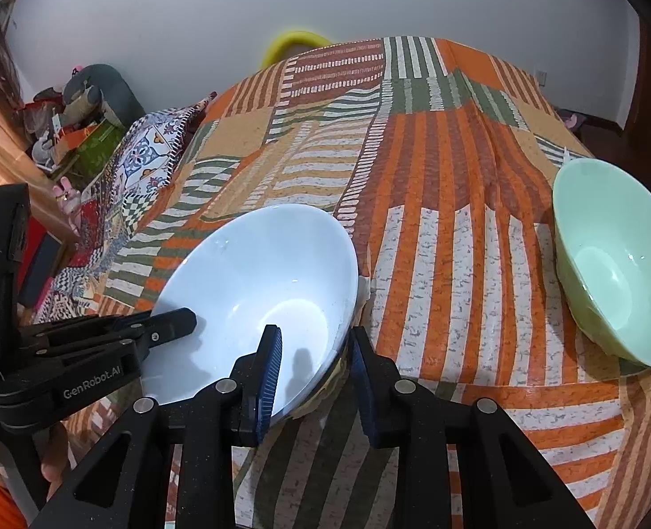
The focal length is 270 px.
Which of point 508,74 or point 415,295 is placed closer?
point 415,295

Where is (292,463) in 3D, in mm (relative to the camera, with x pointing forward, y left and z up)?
(109, 15, -98)

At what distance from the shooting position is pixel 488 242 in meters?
0.147

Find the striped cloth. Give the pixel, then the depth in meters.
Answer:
[475,249], 0.145 meters

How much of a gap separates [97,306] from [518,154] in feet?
1.737

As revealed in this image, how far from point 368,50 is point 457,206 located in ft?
1.439

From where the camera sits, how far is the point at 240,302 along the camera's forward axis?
17.6 centimetres

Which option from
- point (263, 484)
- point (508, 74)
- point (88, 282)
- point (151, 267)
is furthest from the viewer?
point (88, 282)

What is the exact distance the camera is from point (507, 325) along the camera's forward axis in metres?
0.126

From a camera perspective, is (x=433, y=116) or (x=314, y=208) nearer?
(x=314, y=208)

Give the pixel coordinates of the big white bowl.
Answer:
(252, 285)

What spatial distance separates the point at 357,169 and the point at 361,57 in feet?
1.125

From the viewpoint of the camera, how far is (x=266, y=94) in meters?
0.448

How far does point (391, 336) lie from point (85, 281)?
62.9cm

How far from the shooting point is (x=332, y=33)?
0.878m

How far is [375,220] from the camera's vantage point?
0.597ft

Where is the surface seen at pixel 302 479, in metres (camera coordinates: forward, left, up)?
(0.104, 0.010, -0.105)

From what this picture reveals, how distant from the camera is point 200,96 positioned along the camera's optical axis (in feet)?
3.658

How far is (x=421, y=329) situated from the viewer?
129 mm

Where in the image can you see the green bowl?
(612, 258)
